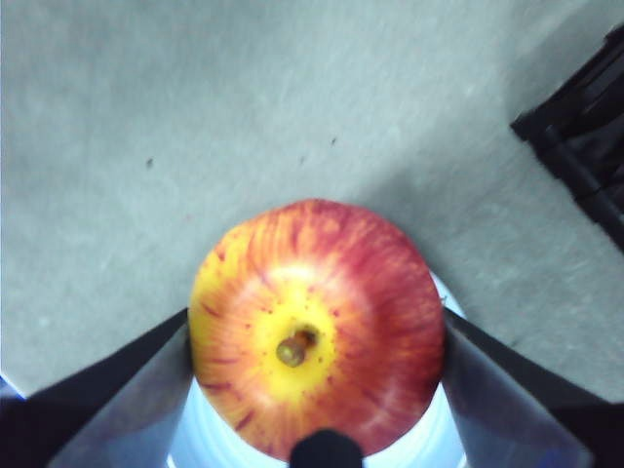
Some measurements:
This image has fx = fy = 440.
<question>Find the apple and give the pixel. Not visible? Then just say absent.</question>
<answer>(317, 327)</answer>
